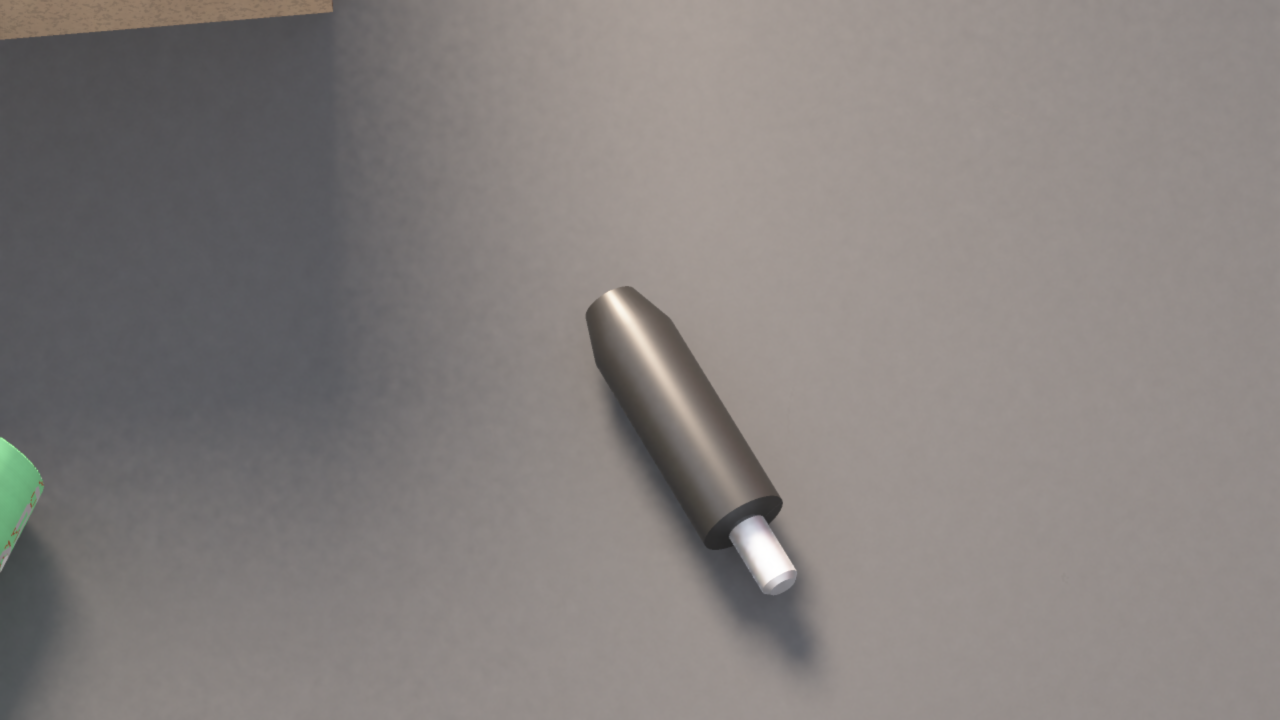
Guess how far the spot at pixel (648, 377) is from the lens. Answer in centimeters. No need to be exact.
about 63 cm
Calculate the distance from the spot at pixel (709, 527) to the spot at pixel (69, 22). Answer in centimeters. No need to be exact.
about 13 cm
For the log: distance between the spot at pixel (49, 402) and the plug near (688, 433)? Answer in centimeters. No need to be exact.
about 9 cm
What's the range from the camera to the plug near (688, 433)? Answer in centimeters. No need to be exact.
about 62 cm
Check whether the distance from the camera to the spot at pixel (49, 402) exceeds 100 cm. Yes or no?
no
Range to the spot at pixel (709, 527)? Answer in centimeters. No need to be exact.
about 62 cm
